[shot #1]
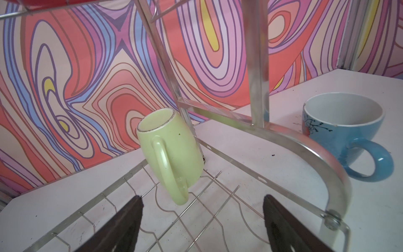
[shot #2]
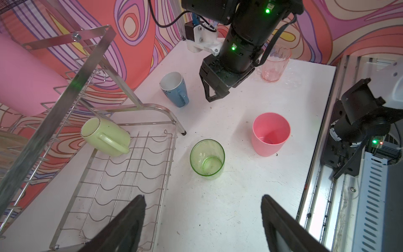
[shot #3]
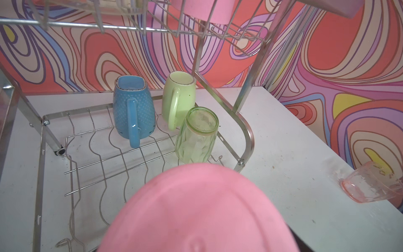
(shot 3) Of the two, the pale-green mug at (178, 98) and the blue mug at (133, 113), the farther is the pale-green mug.
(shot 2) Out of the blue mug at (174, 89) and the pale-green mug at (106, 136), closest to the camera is the pale-green mug.
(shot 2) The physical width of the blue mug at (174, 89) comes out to 7.3 cm.
